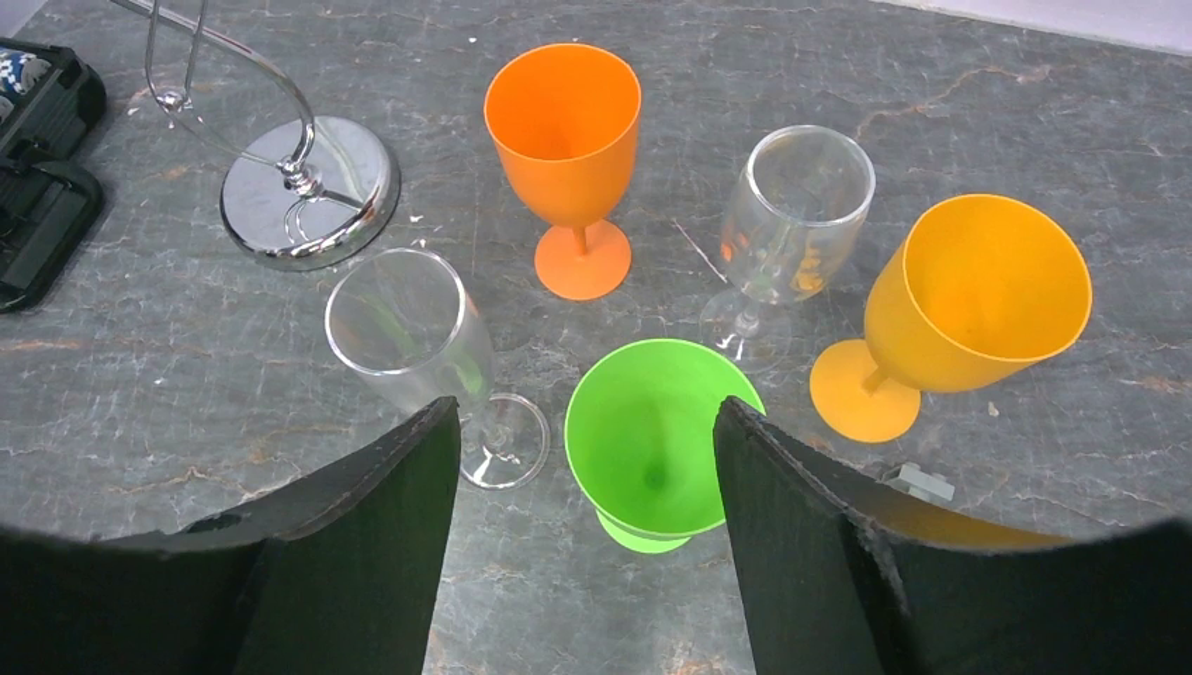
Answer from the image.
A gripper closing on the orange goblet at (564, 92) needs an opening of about 7 cm.
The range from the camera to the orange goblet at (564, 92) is 36 cm.
